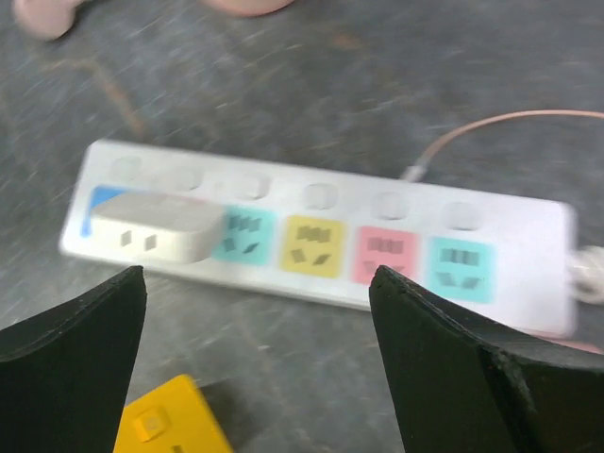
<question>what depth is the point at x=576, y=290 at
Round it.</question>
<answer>Around 25 centimeters.</answer>
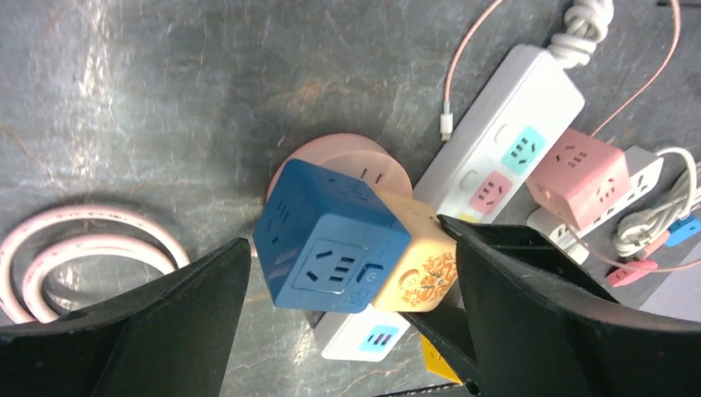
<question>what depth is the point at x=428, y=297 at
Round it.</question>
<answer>Around 23 centimeters.</answer>
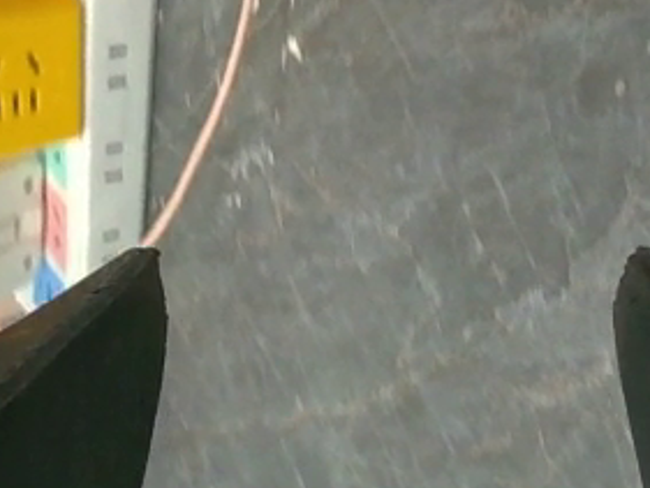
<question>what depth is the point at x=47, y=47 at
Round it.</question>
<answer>Around 35 centimeters.</answer>
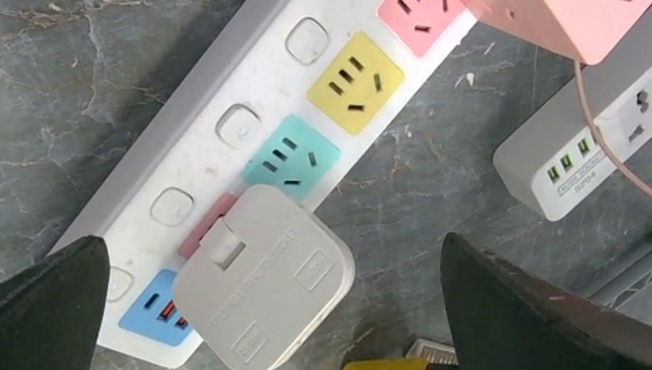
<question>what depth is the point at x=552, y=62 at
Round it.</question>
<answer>Around 33 centimeters.</answer>
